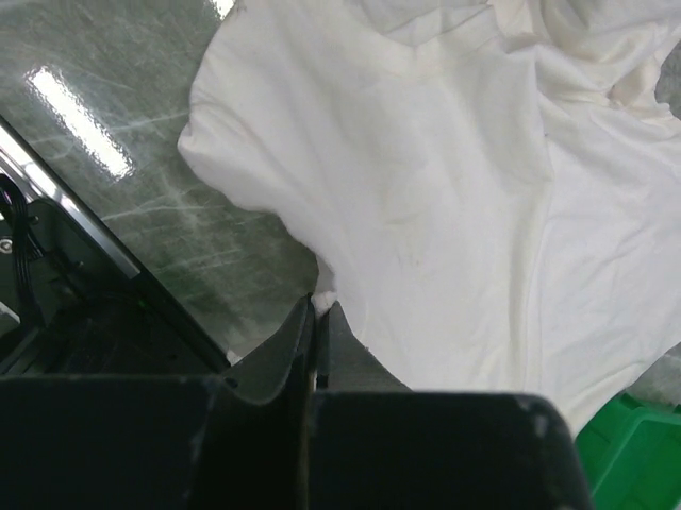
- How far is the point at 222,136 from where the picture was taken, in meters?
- 0.285 m
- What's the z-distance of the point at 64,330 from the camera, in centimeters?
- 21.4 cm
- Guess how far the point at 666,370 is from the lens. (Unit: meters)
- 0.616 m
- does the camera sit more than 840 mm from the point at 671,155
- no
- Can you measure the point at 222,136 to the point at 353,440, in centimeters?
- 28.4 cm
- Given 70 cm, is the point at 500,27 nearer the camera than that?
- yes
